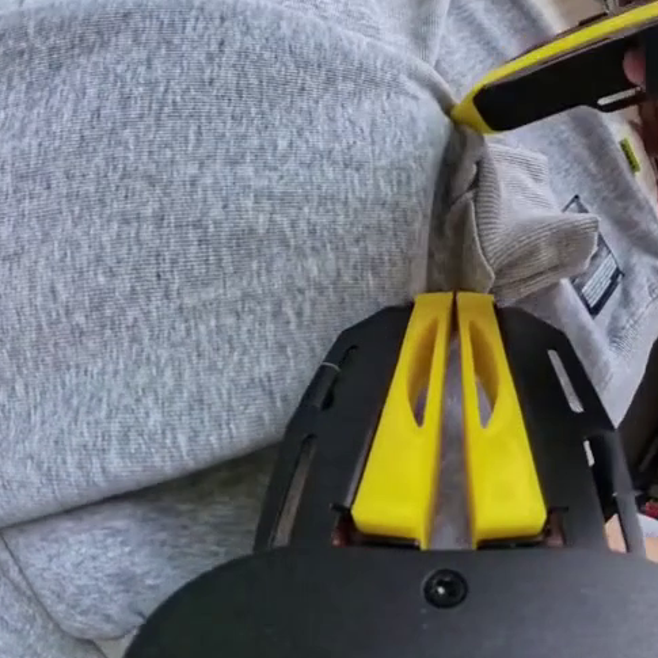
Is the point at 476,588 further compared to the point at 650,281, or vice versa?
the point at 650,281

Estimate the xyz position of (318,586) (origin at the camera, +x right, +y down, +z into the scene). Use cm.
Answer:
(-0.4, 3.9, 5.3)

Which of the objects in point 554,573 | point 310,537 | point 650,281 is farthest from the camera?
point 650,281

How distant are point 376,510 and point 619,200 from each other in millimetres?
271

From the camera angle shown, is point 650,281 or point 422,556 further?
point 650,281

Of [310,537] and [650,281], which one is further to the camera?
[650,281]

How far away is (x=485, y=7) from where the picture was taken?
0.169m

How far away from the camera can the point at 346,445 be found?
80 mm

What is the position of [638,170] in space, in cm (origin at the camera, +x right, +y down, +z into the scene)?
(23.9, -12.7, 21.4)

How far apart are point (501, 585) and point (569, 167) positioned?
0.811ft

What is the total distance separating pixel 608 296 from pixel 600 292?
0.034 feet

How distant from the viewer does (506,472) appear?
66 millimetres

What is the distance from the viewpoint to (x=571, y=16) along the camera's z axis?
201mm

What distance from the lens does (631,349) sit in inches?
8.00

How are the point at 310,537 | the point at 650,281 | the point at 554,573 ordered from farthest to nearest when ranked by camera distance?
1. the point at 650,281
2. the point at 310,537
3. the point at 554,573

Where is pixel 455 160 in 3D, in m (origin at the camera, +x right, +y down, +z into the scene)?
(0.051, -0.072, 0.145)

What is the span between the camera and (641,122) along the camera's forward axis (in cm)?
23.8

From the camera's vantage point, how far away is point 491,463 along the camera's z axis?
6.8 cm

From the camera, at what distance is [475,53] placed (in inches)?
6.62

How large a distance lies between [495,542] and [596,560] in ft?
0.063

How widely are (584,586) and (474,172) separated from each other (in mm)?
148

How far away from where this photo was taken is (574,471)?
0.198 feet

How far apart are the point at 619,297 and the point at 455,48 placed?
0.195 meters
